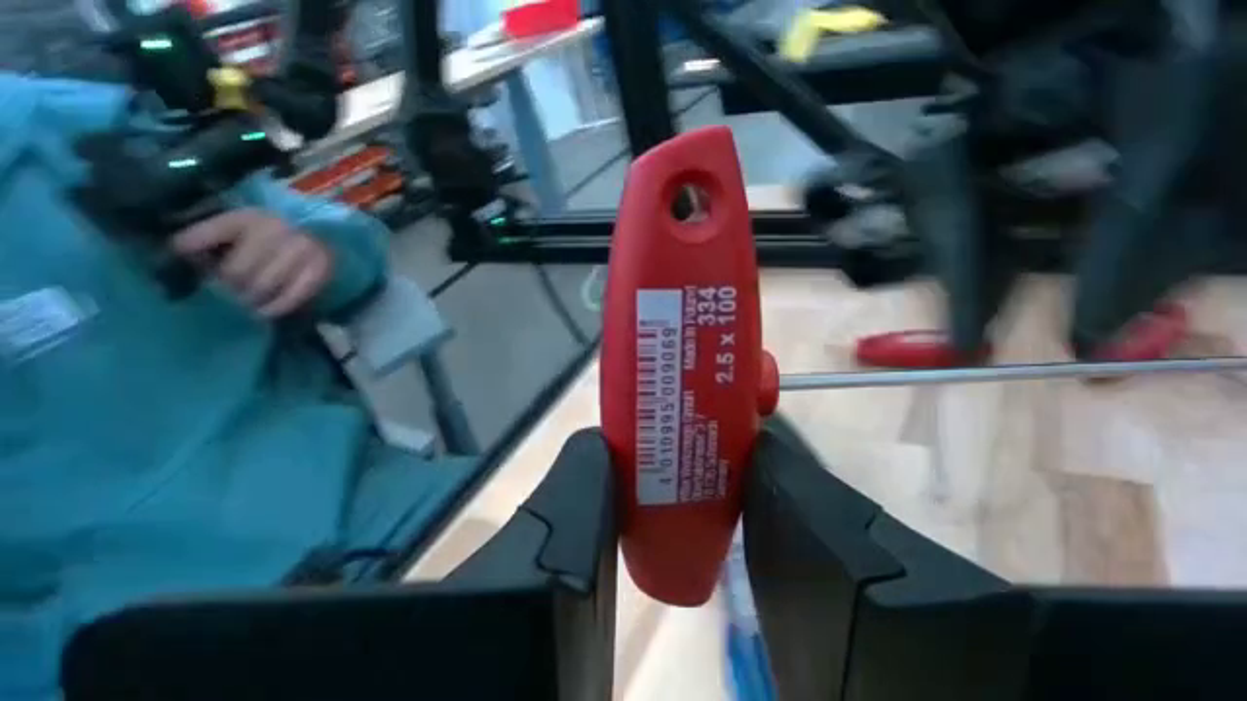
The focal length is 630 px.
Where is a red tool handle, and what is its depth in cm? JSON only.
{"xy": [690, 378], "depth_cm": 9.1}
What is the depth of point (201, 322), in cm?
53.3
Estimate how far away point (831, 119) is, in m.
0.42
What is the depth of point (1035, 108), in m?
0.19
